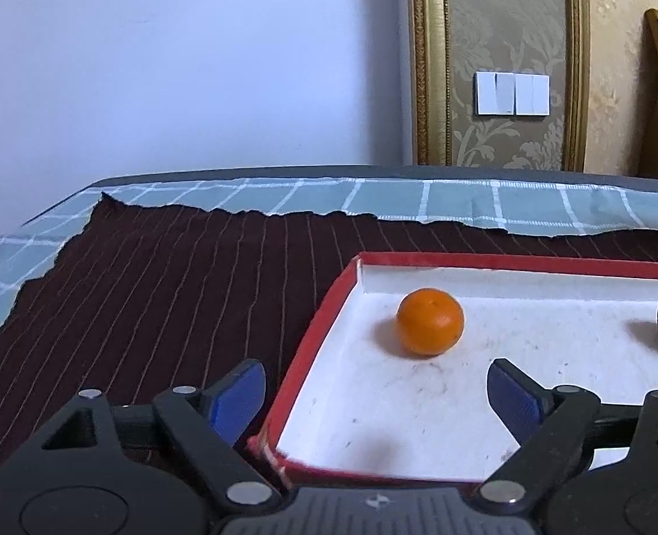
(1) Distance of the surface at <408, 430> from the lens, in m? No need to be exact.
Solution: About 0.21 m.
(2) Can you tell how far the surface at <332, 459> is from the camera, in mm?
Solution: 201 mm, roughly.
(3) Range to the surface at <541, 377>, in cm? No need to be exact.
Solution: Around 23 cm.
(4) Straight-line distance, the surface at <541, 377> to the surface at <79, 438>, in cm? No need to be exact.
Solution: It comes to 24 cm.
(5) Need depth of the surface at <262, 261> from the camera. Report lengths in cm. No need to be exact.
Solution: About 40 cm from the camera.
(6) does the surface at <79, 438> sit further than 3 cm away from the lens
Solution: Yes
